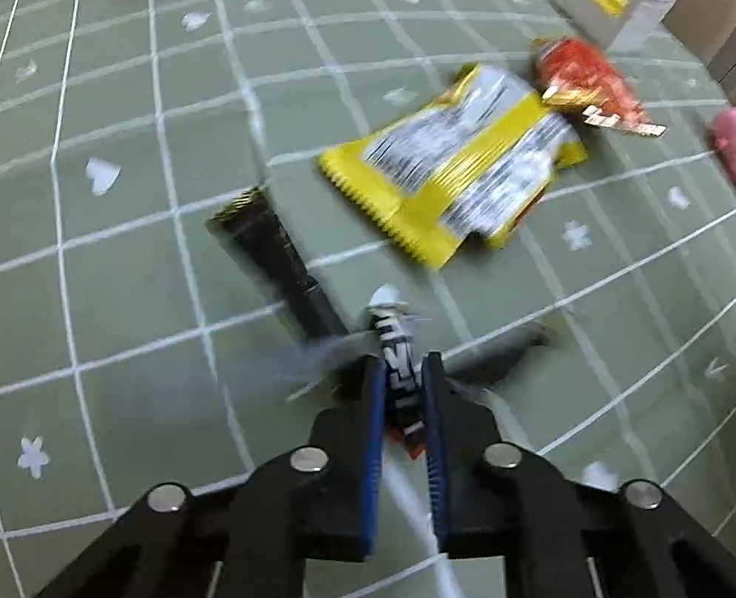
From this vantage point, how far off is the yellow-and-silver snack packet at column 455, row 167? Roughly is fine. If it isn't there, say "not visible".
174 millimetres
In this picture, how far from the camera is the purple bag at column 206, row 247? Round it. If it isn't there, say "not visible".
not visible
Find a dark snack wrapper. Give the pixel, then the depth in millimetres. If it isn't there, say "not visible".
column 398, row 363, 123 millimetres
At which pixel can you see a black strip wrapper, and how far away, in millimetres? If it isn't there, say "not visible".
column 274, row 251, 132 millimetres
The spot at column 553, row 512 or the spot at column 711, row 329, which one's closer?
the spot at column 553, row 512
